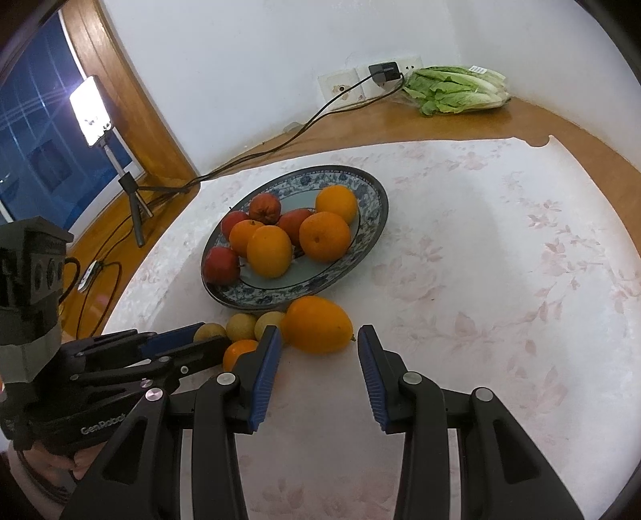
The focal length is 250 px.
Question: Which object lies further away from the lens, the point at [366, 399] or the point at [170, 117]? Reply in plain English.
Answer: The point at [170, 117] is the more distant one.

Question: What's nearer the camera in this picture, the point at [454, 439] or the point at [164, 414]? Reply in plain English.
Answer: Pretty sure it's the point at [164, 414].

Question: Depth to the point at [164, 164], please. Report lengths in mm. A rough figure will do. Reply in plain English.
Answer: Somewhere near 430 millimeters.

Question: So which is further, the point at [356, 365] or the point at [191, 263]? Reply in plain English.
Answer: Looks like the point at [191, 263].

